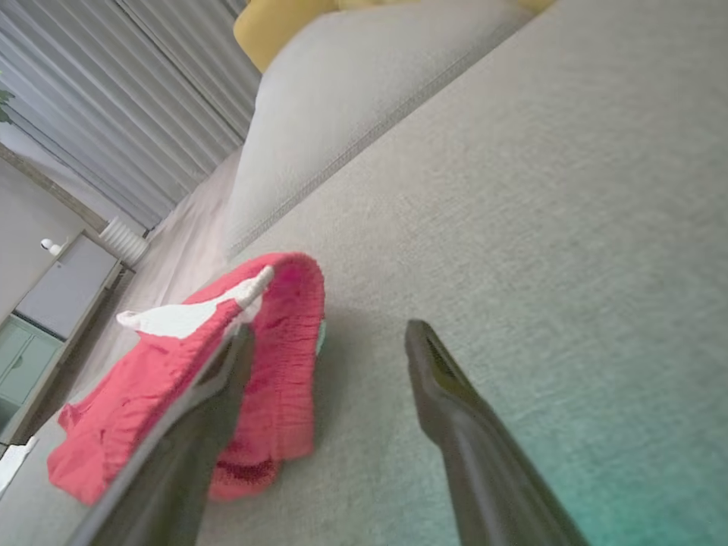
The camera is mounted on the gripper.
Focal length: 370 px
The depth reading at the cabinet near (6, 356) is 1.685 m.
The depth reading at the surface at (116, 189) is 3.470 m.
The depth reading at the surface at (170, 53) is 2.999 m.
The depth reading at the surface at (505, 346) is 0.134 m.
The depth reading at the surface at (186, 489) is 0.061 m.
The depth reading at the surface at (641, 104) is 0.173 m.
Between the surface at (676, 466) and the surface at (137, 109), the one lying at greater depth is the surface at (137, 109).
